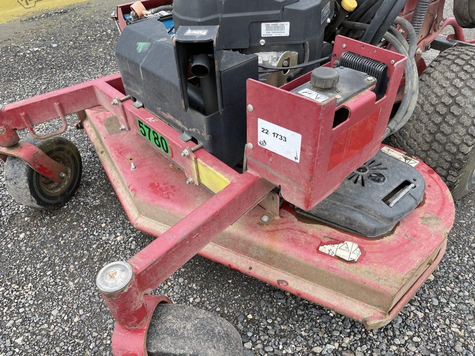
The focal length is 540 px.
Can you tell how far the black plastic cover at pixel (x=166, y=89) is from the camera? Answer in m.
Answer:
Depth: 1.669 metres.
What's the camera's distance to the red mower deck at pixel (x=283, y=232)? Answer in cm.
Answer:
164.5 centimetres from the camera.
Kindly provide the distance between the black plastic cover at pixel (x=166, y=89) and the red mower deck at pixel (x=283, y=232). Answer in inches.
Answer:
roughly 22.3 inches
